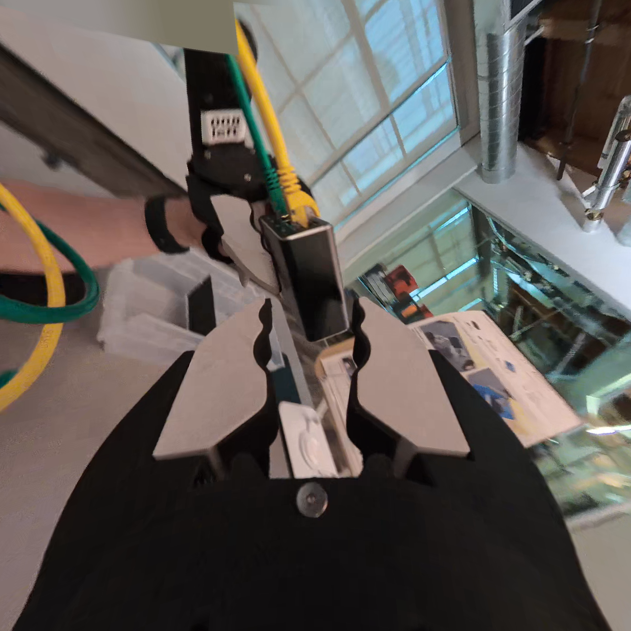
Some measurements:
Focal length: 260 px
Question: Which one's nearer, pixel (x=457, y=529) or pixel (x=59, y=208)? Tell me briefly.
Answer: Pixel (x=457, y=529), by the look of it.

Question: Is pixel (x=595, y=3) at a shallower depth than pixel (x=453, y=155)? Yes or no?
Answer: Yes

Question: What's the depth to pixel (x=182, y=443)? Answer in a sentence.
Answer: The camera is 0.06m from pixel (x=182, y=443).

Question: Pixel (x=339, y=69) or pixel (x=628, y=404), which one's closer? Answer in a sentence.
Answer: Pixel (x=339, y=69) is closer.

